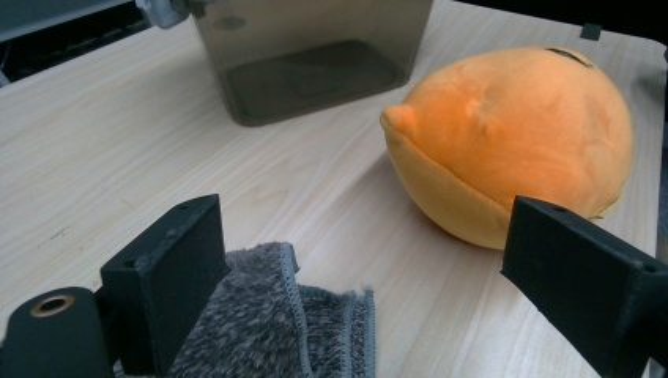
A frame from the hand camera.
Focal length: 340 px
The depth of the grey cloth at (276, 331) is 5.5 in.
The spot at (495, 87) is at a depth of 7.0 in.
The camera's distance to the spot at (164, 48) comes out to 17.1 in.
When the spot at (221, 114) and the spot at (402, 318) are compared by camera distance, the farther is the spot at (221, 114).
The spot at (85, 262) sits 8.8 in from the camera.
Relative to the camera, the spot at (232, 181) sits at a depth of 10.7 in.
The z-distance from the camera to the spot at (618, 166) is 6.9 in.
